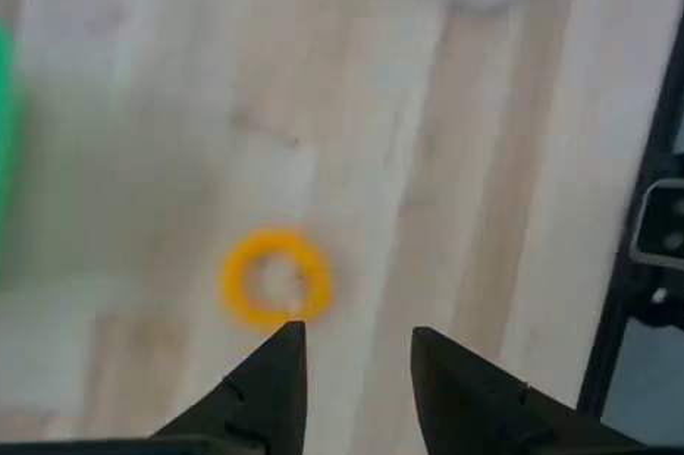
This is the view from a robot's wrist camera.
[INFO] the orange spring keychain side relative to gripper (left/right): Left.
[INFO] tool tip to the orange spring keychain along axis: 13.5 cm.
